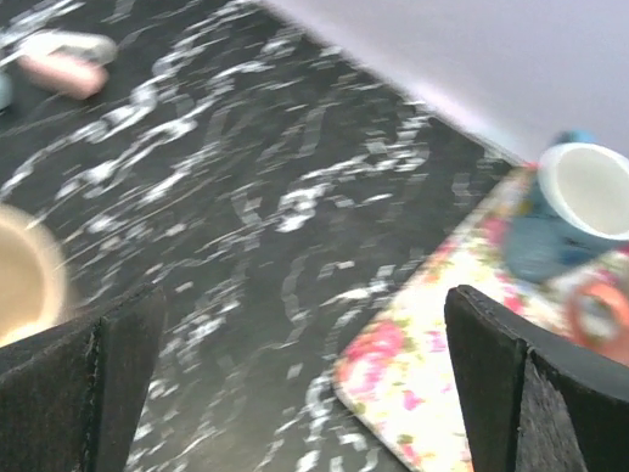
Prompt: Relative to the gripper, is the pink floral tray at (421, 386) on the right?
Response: Yep.

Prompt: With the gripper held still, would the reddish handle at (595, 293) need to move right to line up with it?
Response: Nope.

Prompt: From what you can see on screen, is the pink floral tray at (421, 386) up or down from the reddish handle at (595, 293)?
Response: down

